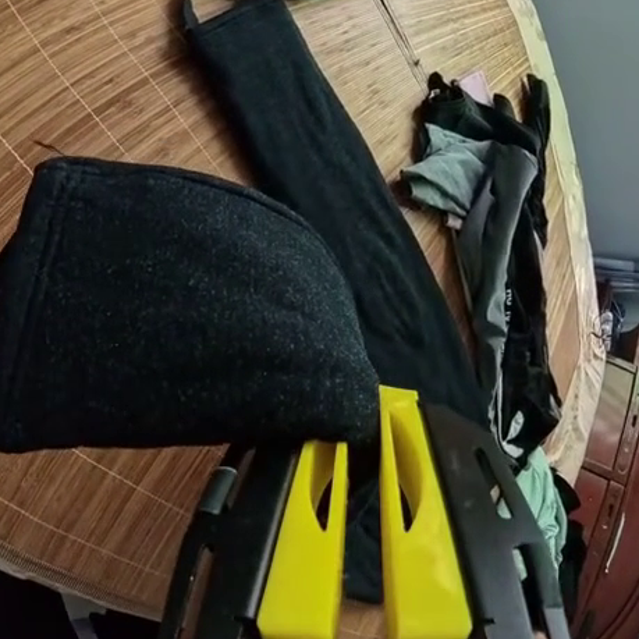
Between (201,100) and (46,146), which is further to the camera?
(201,100)

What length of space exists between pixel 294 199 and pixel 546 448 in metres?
1.44

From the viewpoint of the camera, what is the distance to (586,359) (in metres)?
1.70

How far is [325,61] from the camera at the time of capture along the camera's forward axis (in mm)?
473

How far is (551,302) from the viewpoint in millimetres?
1189

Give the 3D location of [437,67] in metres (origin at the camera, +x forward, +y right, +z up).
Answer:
(0.641, 0.202, 0.476)

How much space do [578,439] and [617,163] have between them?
161.8 centimetres

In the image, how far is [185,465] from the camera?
14.63 inches

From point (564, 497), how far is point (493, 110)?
4.555ft

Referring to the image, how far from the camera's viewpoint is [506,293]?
0.76 m

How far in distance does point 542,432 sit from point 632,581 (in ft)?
4.03

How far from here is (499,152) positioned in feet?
2.25

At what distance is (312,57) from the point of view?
438 mm

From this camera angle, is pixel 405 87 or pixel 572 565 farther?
pixel 572 565

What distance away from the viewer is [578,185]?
4.492ft

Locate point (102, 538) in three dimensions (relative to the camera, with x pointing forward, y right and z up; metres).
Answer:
(0.307, -0.216, -0.197)

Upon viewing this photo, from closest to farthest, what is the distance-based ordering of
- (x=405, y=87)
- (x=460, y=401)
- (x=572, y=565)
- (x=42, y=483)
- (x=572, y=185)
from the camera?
(x=42, y=483) → (x=405, y=87) → (x=460, y=401) → (x=572, y=565) → (x=572, y=185)

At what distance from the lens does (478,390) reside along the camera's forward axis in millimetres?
785

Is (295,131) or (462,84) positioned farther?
(462,84)

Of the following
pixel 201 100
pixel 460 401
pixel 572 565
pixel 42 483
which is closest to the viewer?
pixel 42 483

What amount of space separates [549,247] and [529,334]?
443mm

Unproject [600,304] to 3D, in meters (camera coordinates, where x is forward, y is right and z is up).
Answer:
(2.032, 1.698, 0.166)

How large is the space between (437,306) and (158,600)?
0.58 meters
